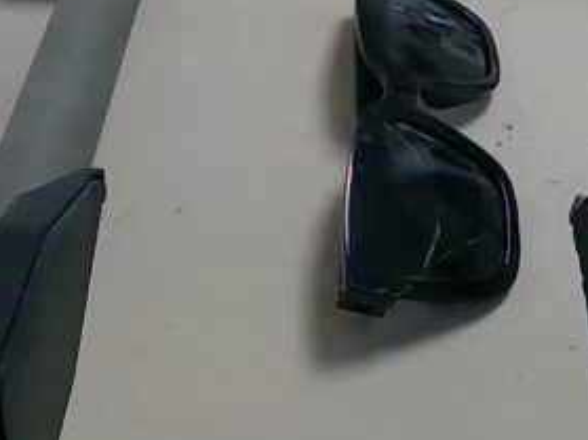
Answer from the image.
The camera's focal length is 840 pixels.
What is the Euclidean distance between the surface at [567, 85] and the surface at [441, 131]? (in cm) Tell me briefly. -> Around 6.6 cm, point to point.
From where this photo was taken, how far away is the surface at [443, 230]? (in cm) Tell me briefly. -> Roughly 23.5 cm.
Quick one: depth of the surface at [498, 161]? (in cm) Tell me briefly. -> Maybe 27.0 cm.
